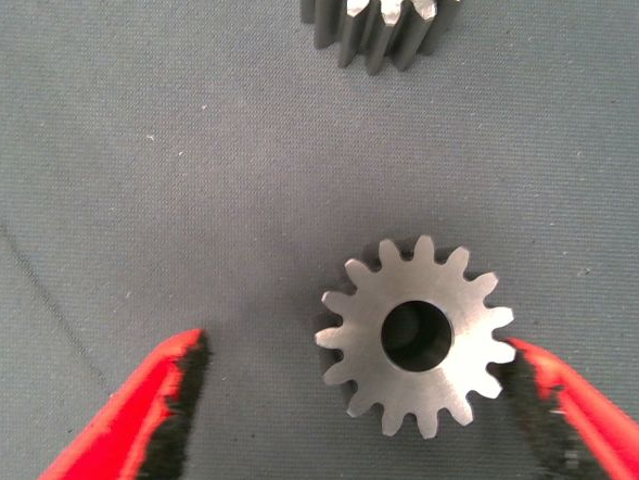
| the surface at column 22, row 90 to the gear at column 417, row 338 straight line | 12 centimetres. |
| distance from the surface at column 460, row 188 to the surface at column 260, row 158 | 5 centimetres. |
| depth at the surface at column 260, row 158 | 11 centimetres. |
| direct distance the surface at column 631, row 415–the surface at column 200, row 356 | 12 centimetres. |
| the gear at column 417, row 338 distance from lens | 11 centimetres. |
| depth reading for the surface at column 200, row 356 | 9 centimetres. |
